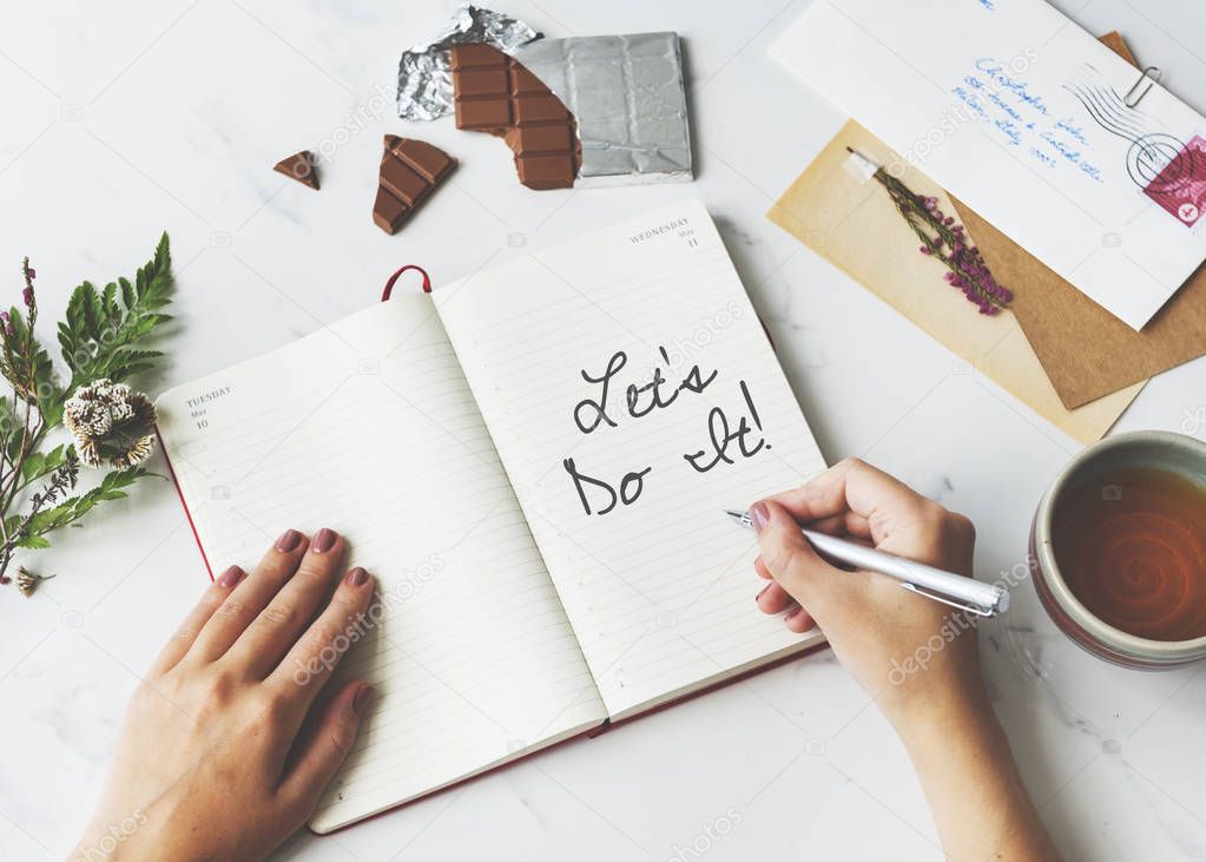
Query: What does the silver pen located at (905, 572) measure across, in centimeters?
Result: 1.1cm
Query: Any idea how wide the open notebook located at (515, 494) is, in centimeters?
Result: 27.9cm
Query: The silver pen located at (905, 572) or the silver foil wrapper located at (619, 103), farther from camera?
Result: the silver foil wrapper
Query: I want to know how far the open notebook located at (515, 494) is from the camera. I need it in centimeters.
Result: 67.2cm
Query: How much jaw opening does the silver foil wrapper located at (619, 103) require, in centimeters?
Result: 8.3cm
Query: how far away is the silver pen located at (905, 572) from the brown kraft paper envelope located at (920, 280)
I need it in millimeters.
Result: 176mm
